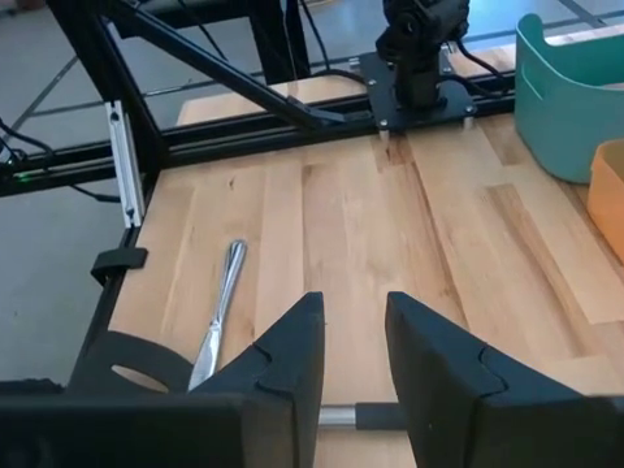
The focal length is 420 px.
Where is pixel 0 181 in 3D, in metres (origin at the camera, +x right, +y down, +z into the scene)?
(-0.438, -0.074, 0.596)

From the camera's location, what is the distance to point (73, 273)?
65.71 inches

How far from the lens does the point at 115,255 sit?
0.47 m

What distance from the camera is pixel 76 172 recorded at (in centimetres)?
59.3

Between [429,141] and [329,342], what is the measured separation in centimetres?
29.8

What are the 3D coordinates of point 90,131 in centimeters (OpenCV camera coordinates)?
(-131.3, -60.5, 251.1)

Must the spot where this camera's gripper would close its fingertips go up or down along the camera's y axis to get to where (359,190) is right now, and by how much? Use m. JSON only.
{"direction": "up", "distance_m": 0.069}

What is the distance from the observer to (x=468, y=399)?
0.200ft

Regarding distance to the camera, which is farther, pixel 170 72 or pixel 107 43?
pixel 170 72

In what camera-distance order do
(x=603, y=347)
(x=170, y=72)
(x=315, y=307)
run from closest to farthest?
1. (x=315, y=307)
2. (x=603, y=347)
3. (x=170, y=72)

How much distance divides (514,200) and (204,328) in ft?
1.10

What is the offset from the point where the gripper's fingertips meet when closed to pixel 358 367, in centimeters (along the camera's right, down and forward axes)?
(2.5, 8.9, 23.3)

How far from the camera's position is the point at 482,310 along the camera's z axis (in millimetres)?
356

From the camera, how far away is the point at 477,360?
0.07 meters

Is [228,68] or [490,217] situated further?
[228,68]

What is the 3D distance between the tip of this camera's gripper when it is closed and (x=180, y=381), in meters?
0.28

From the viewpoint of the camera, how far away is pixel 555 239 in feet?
1.28

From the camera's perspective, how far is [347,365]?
344mm

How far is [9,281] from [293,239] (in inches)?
68.64

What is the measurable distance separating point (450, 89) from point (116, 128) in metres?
0.42

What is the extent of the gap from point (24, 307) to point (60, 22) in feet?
4.90

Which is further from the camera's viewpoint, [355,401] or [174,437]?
[355,401]

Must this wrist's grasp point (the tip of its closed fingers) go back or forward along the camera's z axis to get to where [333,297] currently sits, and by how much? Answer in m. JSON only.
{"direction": "forward", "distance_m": 0.284}

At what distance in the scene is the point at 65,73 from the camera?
3.20 meters

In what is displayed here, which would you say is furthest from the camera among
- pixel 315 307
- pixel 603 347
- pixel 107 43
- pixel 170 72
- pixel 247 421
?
pixel 170 72

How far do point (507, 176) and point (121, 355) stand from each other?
42.2cm

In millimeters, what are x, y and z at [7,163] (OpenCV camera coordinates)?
(-436, -101, 606)
